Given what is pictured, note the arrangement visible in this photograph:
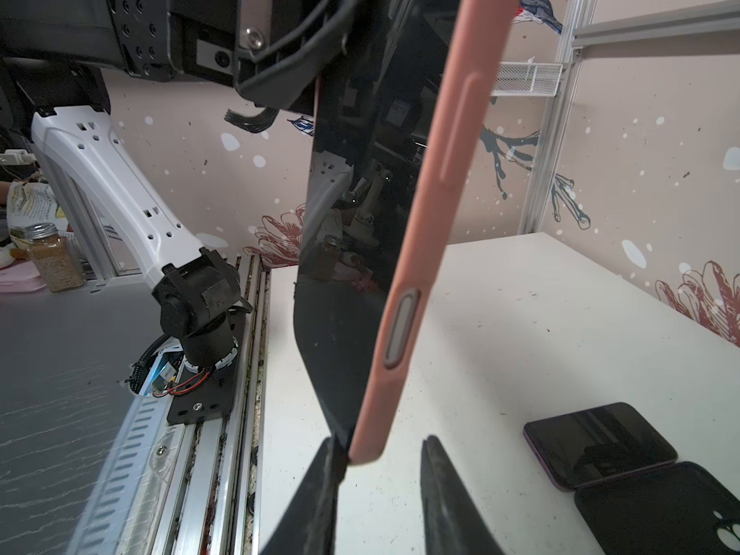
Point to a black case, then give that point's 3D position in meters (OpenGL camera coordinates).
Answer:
(668, 514), at (0.281, -0.208, -0.285)

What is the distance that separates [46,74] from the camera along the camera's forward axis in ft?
1.076

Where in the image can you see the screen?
(356, 241)

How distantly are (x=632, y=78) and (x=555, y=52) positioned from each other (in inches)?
6.90

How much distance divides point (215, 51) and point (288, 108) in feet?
0.118

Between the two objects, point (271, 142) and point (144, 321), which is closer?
point (144, 321)

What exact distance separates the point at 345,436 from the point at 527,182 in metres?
0.888

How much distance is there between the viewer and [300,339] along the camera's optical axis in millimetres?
134

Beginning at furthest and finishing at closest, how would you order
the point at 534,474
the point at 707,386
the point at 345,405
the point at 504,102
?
1. the point at 504,102
2. the point at 707,386
3. the point at 534,474
4. the point at 345,405

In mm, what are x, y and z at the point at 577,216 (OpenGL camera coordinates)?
(500, 138, -729)

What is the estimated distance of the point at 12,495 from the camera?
326 millimetres

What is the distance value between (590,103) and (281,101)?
0.805 metres

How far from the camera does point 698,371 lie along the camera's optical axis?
1.400 feet

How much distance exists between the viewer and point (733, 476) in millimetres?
314

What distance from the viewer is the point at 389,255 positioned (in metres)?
0.071

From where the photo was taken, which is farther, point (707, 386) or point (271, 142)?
point (271, 142)

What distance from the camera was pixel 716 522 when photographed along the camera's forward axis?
27.8cm

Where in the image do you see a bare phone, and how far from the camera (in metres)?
(599, 444), 0.338 metres

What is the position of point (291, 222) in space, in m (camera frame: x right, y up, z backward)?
(-0.178, 0.119, -0.724)

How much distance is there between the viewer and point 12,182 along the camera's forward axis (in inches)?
25.89
